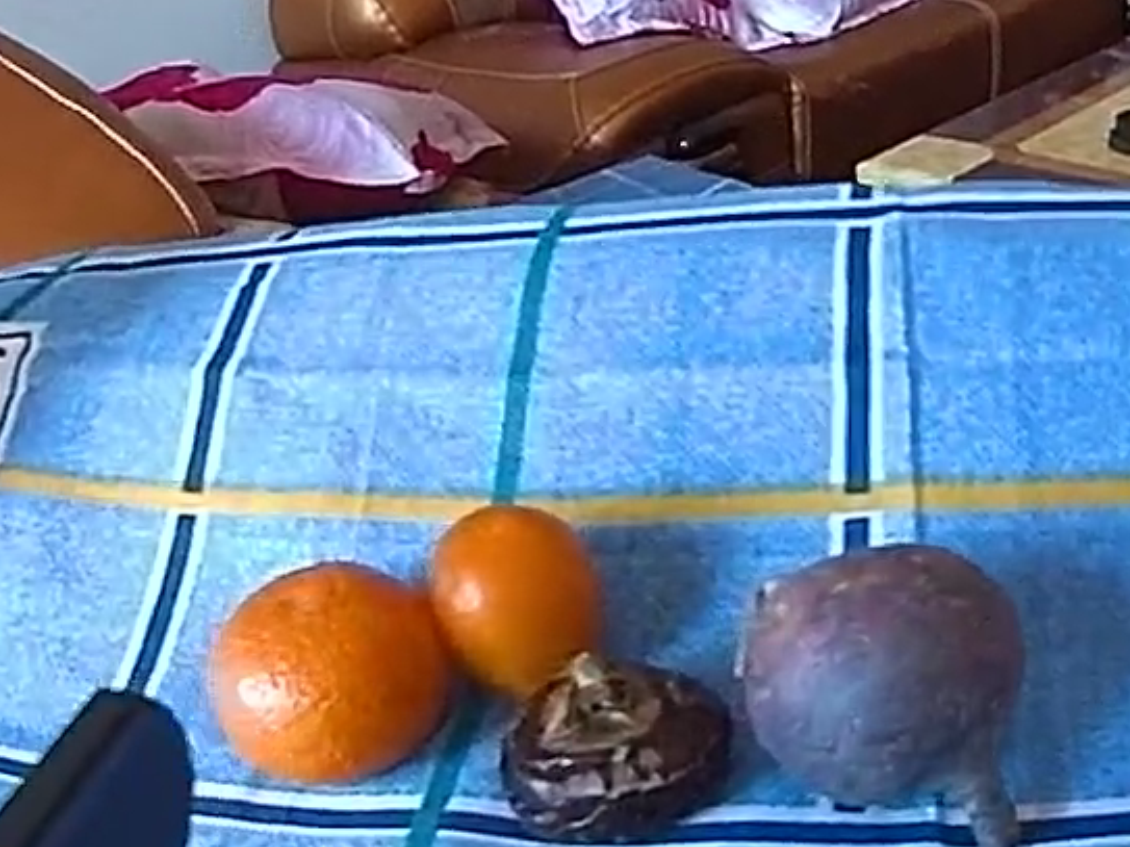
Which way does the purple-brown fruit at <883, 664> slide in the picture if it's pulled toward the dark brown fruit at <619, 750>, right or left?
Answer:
left
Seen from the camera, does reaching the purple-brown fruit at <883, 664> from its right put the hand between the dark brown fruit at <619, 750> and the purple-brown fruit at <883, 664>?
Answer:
no
